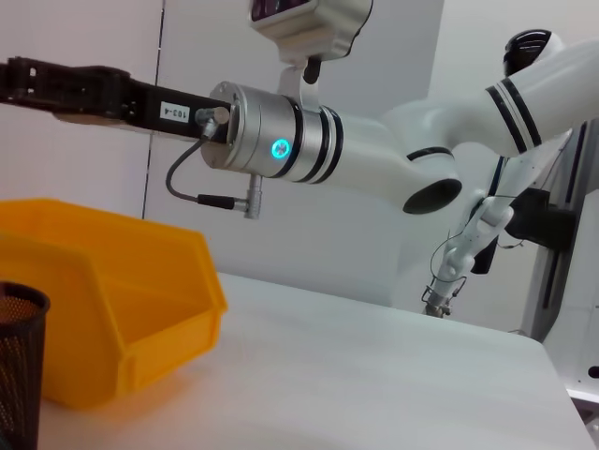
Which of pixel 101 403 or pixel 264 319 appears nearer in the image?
pixel 101 403

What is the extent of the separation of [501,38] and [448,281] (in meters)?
0.956

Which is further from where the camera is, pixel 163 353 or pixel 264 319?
pixel 264 319

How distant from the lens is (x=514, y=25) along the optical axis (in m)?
2.147

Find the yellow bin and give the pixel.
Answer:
(113, 300)

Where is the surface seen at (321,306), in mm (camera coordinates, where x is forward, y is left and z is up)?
(757, -37, -104)

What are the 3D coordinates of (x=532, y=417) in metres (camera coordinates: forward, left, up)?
(0.510, -0.211, -0.168)

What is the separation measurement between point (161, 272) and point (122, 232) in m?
0.054

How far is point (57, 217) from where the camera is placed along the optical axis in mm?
551

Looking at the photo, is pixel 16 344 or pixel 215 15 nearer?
pixel 16 344

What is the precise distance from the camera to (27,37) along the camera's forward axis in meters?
0.594

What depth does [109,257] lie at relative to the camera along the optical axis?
531 mm

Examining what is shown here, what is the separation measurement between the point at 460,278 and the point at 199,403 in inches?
62.44

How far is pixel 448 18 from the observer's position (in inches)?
86.22

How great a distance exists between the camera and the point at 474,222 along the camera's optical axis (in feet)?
6.140

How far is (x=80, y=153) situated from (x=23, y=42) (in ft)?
0.522

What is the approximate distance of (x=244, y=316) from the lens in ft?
2.202

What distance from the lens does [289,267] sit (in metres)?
0.847
